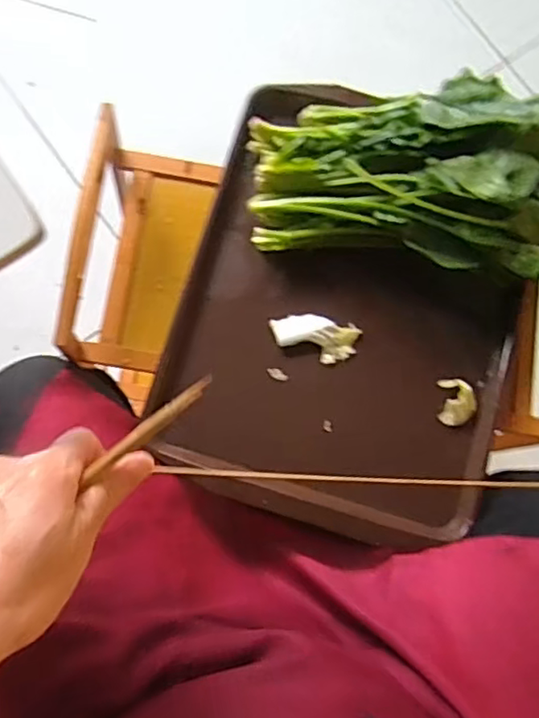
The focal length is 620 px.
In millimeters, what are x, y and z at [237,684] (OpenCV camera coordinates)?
(-21, 211, 389)

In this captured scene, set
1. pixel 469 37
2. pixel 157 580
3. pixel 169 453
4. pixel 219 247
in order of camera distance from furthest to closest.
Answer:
pixel 469 37 → pixel 219 247 → pixel 169 453 → pixel 157 580

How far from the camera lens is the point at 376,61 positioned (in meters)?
1.26

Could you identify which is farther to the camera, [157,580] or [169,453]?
[169,453]

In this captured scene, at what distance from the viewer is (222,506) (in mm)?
573

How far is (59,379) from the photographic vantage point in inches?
21.29

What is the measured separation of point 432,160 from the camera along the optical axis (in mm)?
591

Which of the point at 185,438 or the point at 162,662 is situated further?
the point at 185,438

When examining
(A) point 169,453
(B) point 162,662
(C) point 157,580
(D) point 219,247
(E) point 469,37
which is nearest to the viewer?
(B) point 162,662

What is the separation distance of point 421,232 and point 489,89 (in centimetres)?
14.6

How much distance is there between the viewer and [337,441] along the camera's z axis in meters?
0.59

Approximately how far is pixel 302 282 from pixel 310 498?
210mm

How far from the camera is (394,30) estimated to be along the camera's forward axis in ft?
4.10

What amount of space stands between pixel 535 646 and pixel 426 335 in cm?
28.4

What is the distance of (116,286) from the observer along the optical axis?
23.81 inches

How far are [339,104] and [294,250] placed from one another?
173 millimetres

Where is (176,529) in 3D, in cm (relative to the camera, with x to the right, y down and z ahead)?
(-7.7, 14.2, 50.5)

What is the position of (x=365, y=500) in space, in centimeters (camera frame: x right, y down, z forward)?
(8.8, 13.1, 57.2)

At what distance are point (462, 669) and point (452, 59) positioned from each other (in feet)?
3.61

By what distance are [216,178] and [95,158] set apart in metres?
0.13

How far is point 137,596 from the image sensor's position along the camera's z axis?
1.413 feet

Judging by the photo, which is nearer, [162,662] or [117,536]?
[162,662]

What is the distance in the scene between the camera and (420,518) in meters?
0.57
